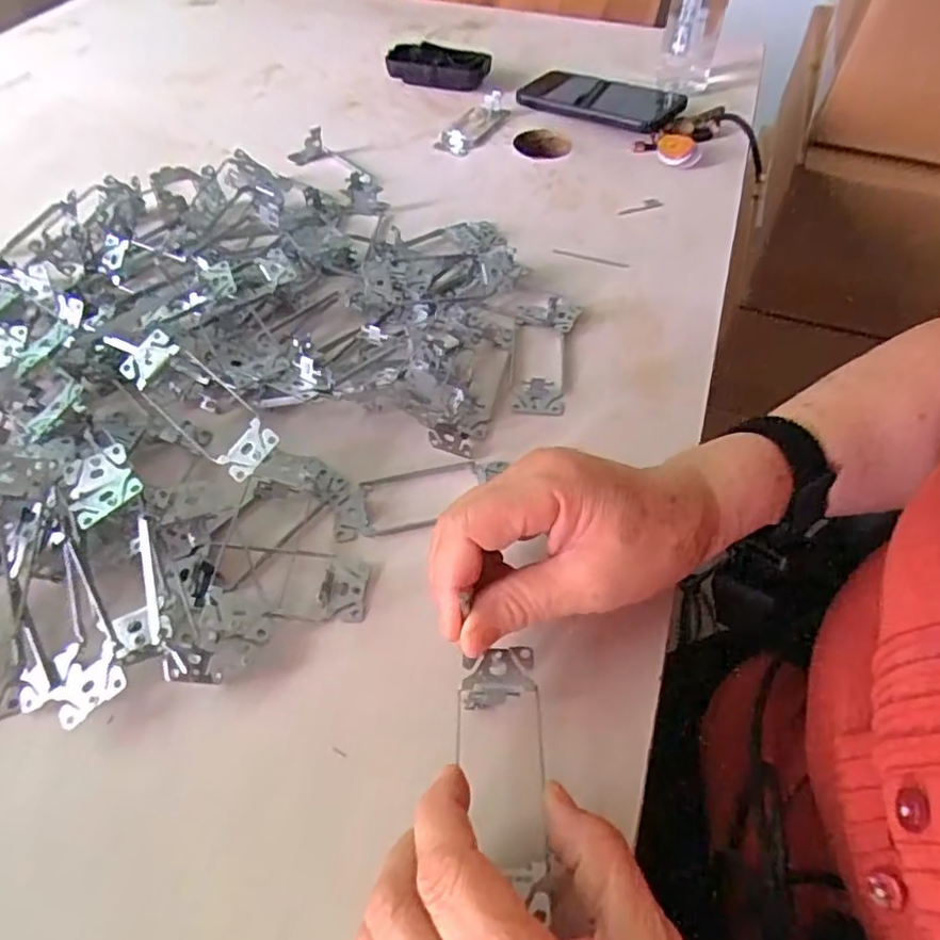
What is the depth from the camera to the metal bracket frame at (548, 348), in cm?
43.4
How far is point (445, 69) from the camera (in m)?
0.672
